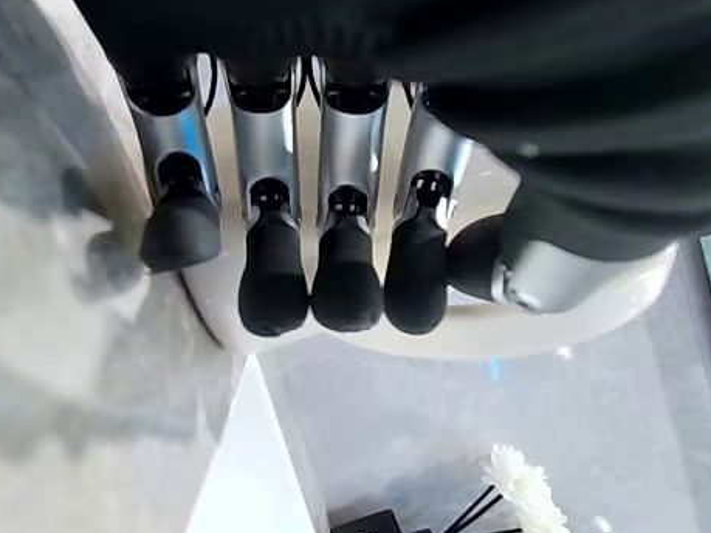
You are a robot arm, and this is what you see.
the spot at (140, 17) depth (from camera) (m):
0.071
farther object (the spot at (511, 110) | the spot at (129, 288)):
spot at (129, 288)
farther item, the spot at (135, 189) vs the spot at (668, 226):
spot at (135, 189)
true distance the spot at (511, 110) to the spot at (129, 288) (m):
0.092
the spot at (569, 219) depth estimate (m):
0.086
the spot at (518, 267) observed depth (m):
0.103
